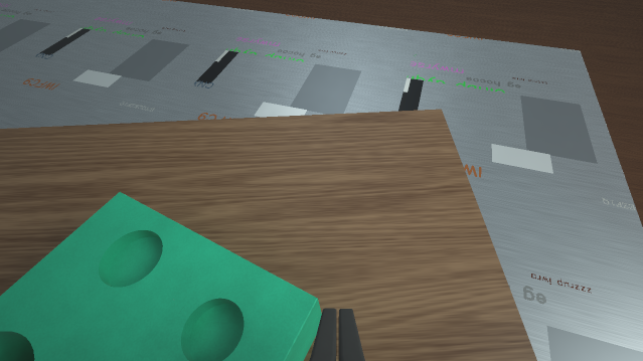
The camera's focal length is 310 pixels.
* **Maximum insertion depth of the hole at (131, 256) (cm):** 0.8 centimeters
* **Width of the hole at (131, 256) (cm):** 2.9 centimeters
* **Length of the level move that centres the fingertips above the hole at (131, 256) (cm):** 10.7 centimeters
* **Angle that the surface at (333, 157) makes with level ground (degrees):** 0°
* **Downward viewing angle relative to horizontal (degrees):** 53°
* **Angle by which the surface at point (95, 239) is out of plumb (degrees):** 90°
